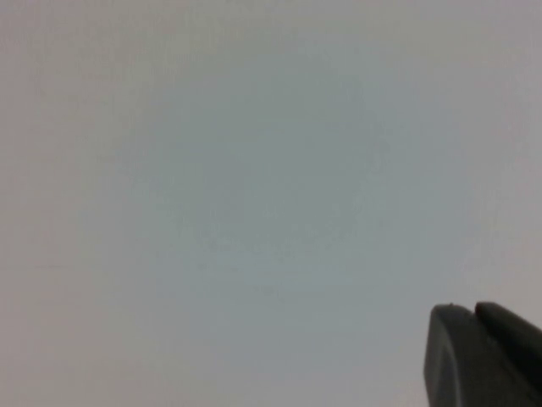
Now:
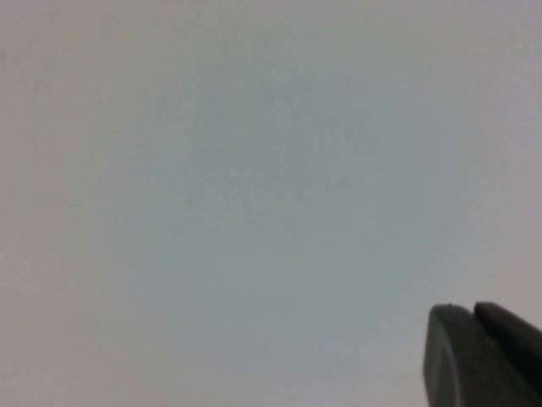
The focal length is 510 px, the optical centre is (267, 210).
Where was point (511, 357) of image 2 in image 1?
on the gripper
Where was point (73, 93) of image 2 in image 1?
[16, 170]
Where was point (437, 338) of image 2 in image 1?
on the gripper
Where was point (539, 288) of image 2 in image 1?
[518, 266]
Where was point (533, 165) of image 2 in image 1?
[495, 153]
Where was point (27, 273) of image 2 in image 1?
[23, 342]
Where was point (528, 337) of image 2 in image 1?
on the gripper
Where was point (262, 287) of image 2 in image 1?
[249, 315]
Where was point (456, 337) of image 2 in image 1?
on the gripper
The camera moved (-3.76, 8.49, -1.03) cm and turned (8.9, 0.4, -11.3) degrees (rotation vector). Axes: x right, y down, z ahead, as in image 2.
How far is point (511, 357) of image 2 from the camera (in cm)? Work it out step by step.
Match in image 1: it moves with the camera, so can't triangulate
Estimated depth ≈ 8.9 cm
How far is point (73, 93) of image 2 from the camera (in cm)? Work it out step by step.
Match in image 1: (16, 170)
Lens distortion: small
With the camera's turn undone = (16, 170) rotated by (-8.9, -0.4, 11.3) degrees = (18, 200)
Shift in y = 200 - 93 = 107 px
Pixels from centre = 200 - 210 = -10 px
Depth = (focal length * move down - pixels from centre * move ahead) / shift = (510 * 8.49 - (-10) * (-1.03)) / 107 = (4329.9 - 10.3) / 107 = 4319.6 / 107 = 40.4 cm
